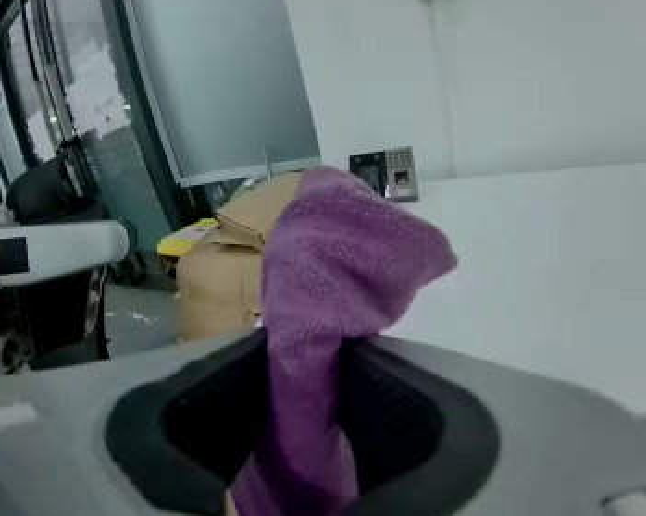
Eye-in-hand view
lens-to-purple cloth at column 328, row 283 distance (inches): 3.9
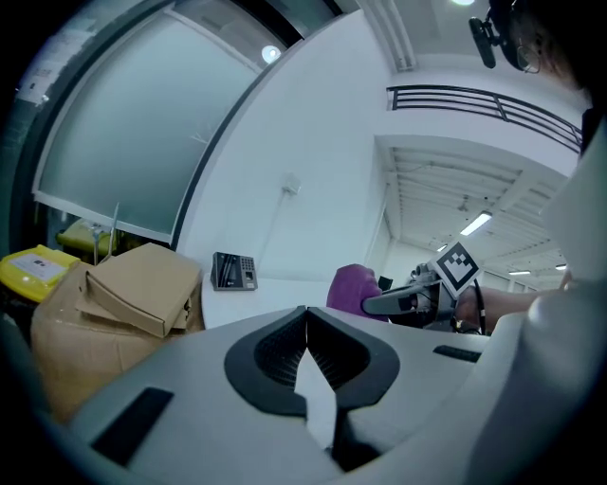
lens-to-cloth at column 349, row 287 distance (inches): 9.4
